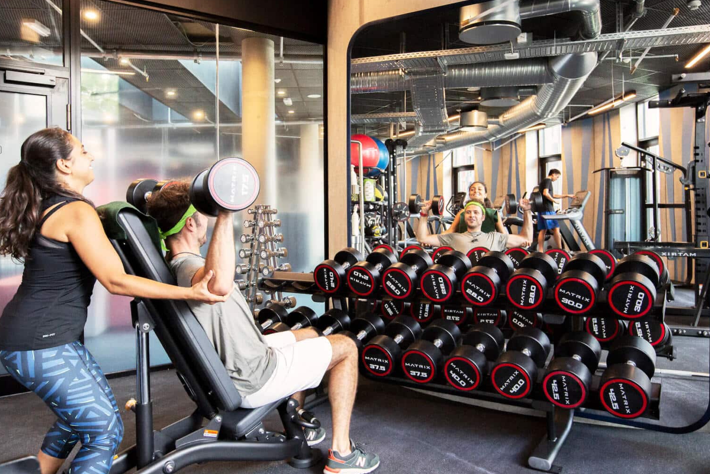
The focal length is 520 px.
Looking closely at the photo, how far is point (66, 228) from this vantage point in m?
1.37

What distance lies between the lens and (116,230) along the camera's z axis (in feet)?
4.77

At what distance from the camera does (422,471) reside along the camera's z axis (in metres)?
2.05

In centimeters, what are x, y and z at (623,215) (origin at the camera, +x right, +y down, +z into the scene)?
(181, -15, 346)

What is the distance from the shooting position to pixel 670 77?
111 inches

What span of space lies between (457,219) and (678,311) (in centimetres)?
267

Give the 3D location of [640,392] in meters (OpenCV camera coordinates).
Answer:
(1.04, 0.57, 1.89)

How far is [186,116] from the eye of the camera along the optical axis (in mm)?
3598

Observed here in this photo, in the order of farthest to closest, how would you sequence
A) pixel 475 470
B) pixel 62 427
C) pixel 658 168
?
pixel 658 168 > pixel 475 470 > pixel 62 427

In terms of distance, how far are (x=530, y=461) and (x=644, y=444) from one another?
637 mm

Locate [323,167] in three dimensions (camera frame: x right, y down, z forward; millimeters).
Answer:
(-246, -537, 3999)

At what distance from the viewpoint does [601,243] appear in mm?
3029

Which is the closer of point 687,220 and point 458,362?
point 458,362

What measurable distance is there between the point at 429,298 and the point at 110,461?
1.47 meters

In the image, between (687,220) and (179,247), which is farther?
(687,220)

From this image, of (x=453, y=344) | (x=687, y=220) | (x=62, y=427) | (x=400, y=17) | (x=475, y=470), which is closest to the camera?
(x=62, y=427)

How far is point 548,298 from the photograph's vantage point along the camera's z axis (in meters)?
2.21

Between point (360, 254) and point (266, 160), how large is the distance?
1608mm

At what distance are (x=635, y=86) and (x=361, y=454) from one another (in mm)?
2604

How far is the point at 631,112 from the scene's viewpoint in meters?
3.10

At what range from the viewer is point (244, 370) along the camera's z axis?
1.67 metres

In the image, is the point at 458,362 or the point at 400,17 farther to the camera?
the point at 400,17

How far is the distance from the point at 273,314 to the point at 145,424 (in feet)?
4.01
